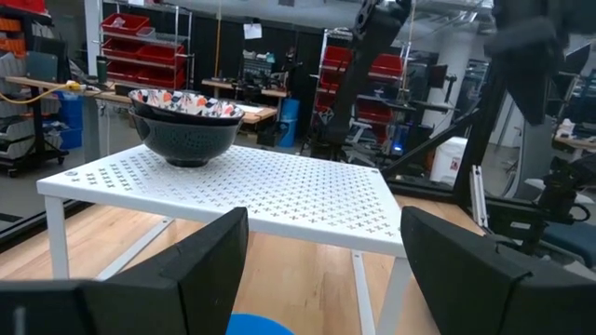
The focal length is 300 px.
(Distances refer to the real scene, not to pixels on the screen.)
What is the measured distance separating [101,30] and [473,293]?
4.399 metres

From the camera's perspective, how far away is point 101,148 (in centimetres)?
243.7

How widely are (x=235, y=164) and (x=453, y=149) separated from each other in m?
2.889

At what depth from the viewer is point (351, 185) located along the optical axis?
347mm

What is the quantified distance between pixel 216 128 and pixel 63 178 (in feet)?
0.445

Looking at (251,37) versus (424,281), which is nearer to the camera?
(424,281)

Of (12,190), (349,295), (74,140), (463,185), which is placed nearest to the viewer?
(349,295)

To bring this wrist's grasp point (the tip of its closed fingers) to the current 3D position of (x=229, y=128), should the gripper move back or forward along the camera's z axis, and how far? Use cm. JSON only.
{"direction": "forward", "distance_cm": 20.4}

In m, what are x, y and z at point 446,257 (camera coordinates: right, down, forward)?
(0.039, 0.023, 0.080)

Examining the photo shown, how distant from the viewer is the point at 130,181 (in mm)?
269

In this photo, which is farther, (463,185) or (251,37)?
(251,37)

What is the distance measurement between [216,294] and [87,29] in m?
4.415

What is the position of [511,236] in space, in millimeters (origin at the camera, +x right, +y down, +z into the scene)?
(534, 168, 755)

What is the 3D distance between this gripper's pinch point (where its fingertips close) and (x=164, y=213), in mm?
182

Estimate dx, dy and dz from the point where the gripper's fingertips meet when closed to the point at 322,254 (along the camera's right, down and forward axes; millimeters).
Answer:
(23, 107, 342)

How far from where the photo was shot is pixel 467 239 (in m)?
0.077

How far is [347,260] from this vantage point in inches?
17.59

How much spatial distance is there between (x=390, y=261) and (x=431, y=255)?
400 millimetres

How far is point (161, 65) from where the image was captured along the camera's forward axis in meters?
3.478

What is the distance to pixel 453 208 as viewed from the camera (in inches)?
28.64

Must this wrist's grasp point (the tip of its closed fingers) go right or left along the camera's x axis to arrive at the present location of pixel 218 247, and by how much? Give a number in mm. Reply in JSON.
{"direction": "left", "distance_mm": 31}

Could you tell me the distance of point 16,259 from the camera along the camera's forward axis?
1.145ft

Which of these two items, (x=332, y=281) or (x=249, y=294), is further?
(x=332, y=281)

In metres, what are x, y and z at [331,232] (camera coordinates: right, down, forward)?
(0.025, 0.048, 0.237)

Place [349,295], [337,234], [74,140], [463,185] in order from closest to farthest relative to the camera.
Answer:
[337,234]
[349,295]
[463,185]
[74,140]

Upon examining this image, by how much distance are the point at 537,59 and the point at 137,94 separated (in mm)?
419

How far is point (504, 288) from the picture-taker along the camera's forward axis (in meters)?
0.061
